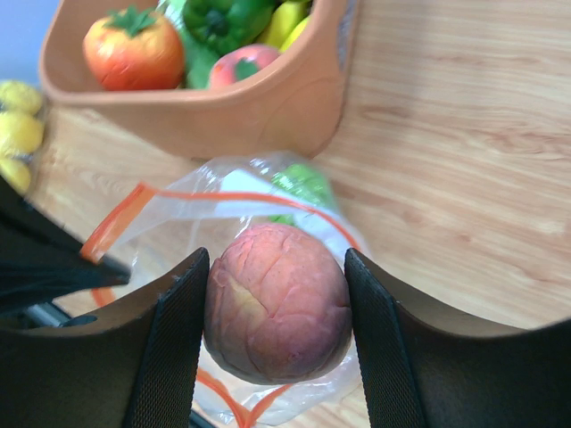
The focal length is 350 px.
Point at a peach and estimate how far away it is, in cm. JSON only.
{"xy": [278, 325], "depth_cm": 11.0}
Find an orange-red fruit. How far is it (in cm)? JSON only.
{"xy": [145, 61], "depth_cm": 27.4}
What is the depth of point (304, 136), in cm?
32.3
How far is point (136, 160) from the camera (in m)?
0.47
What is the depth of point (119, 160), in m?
0.48
